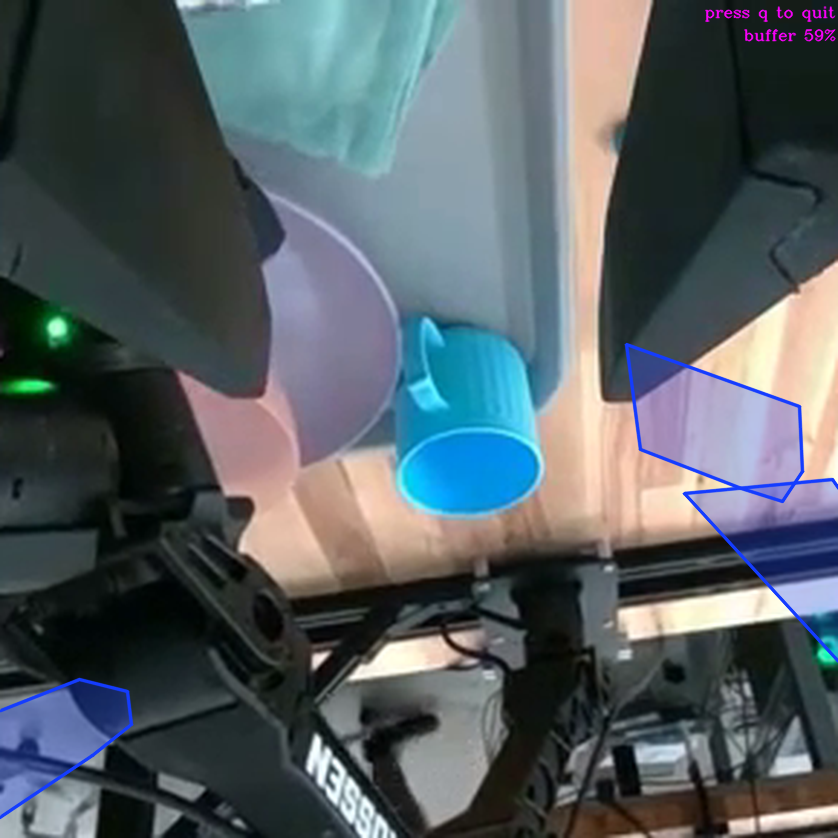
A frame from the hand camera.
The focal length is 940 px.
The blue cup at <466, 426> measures 0.082m across.
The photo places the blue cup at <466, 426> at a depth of 0.516m.
